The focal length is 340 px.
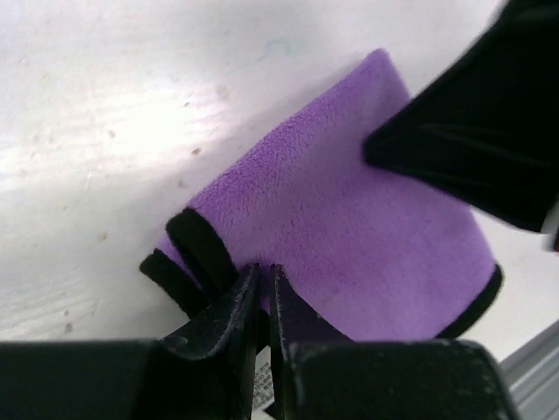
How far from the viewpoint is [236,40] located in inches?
6.05

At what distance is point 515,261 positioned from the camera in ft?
0.792

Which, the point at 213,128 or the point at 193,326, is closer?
the point at 193,326

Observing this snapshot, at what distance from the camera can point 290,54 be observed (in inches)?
6.49

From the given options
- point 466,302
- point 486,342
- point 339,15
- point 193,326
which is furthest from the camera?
point 486,342

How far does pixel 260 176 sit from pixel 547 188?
0.105 meters

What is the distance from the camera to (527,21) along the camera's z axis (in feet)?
0.281

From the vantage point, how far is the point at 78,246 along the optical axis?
130 mm

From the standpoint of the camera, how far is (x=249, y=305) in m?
0.097

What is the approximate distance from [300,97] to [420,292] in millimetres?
125

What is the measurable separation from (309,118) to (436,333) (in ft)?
0.461

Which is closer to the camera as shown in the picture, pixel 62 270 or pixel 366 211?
pixel 62 270

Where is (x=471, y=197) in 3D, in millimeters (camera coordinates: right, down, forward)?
(72, -5, 127)

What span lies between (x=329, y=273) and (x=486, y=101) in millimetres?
100

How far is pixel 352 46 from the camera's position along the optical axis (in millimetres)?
179

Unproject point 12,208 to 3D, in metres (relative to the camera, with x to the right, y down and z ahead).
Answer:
(-0.094, 0.000, 0.122)

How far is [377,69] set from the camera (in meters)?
0.179

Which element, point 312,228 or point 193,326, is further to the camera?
point 312,228

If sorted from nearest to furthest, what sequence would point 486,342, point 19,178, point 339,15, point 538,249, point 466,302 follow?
point 19,178 < point 339,15 < point 466,302 < point 486,342 < point 538,249

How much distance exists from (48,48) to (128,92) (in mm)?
29

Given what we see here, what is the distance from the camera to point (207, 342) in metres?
0.071

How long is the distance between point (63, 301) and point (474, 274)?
21.4 centimetres

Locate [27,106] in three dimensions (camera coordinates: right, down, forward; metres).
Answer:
(-0.090, -0.037, 0.123)
